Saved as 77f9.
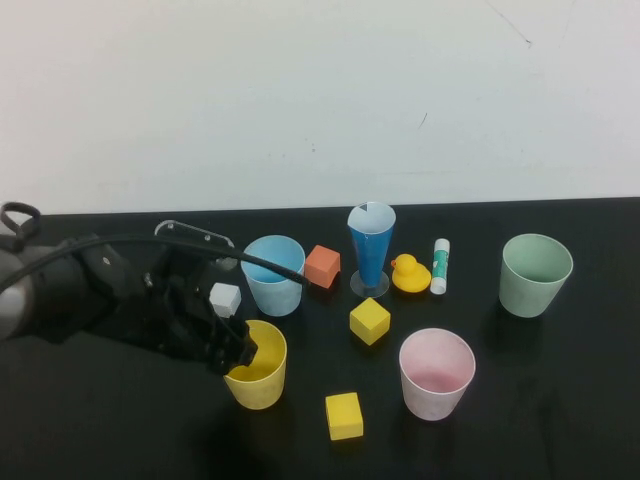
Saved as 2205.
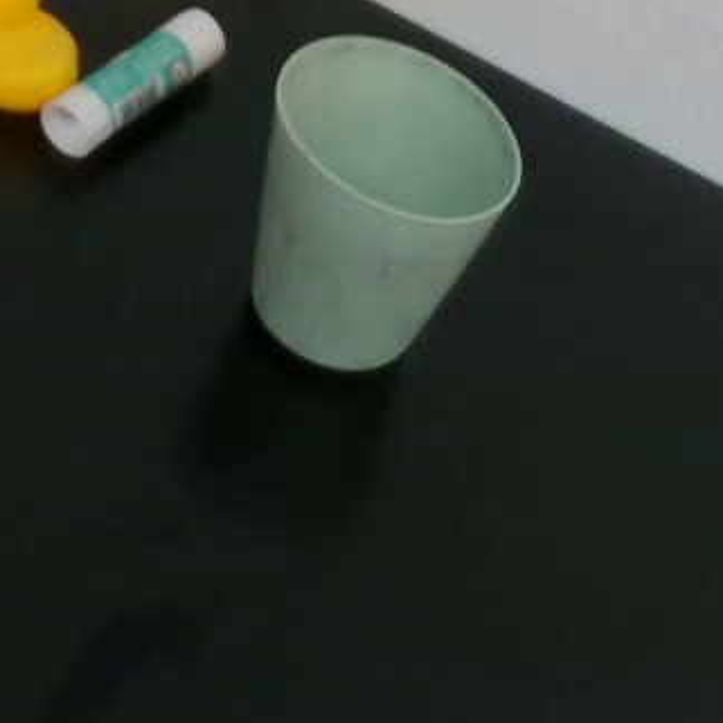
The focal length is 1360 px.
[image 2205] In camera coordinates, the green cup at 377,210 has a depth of 45.7 cm.
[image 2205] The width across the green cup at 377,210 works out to 8.4 cm.
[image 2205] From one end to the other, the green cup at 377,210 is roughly 12.2 cm.
